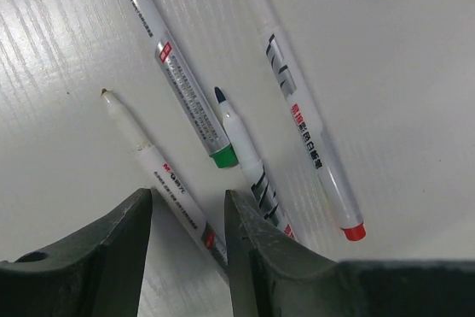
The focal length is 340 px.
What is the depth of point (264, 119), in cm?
14.5
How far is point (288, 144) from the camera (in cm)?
14.7
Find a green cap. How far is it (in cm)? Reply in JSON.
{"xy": [223, 158], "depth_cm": 14.4}
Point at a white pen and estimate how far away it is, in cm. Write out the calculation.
Pixel: (273, 38)
Edge pixels: (285, 99), (308, 89)
Size in the image = sqrt((308 - 285)^2 + (99 - 89)^2) = 25 px
Real size: about 1.0 cm
Distance from the camera = focal length * real size / size in the image = 340 * 1.0 / 25 = 13.6 cm
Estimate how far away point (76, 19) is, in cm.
13.6
